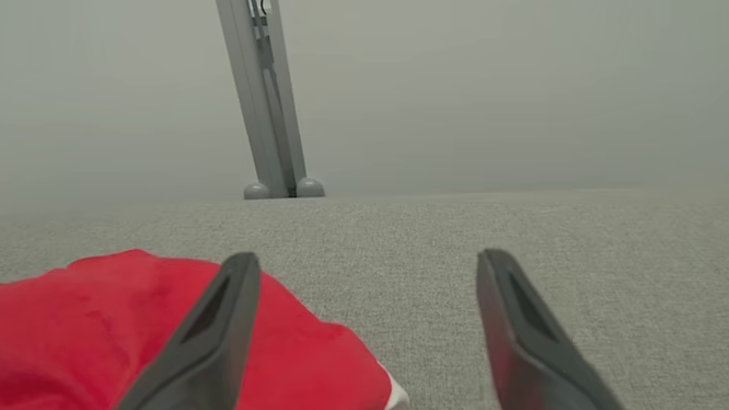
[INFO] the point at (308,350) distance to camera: 7.4 inches
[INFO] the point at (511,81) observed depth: 26.5 inches
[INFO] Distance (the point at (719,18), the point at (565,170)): 9.4 inches
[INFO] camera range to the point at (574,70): 25.8 inches
